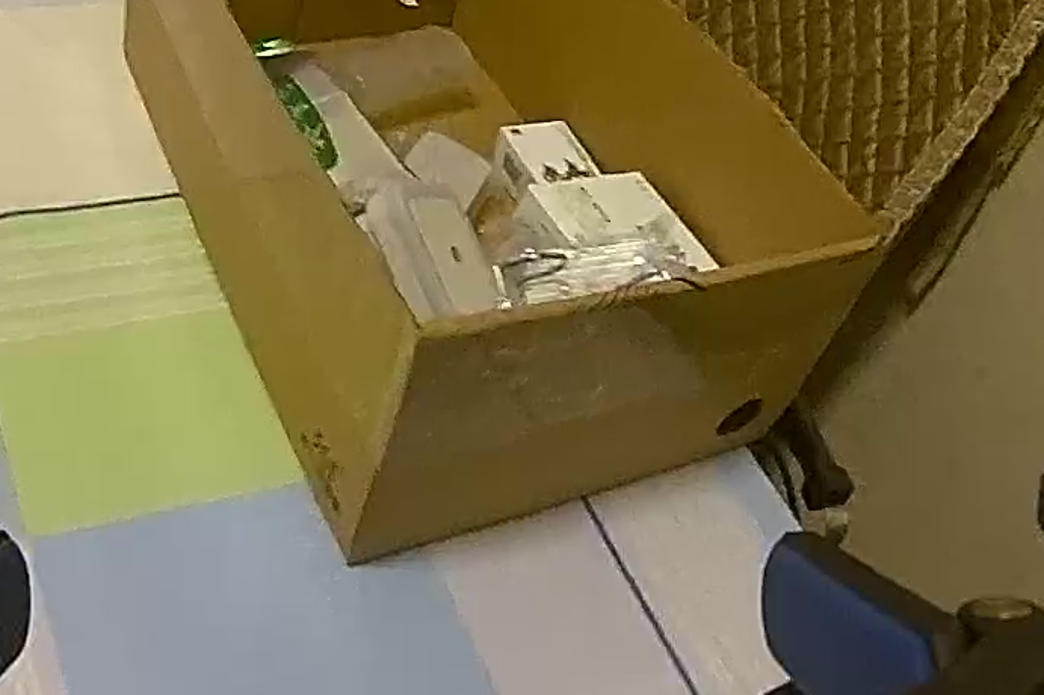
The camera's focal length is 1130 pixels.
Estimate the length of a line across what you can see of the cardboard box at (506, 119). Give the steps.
True span ≈ 24.5 cm
Edge pixels: (206, 247), (703, 36)
Span in the image = √((703 - 206)² + (247 - 36)²) = 540 px
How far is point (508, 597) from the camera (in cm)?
41.8
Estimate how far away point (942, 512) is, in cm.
96.0
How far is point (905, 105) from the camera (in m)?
0.83
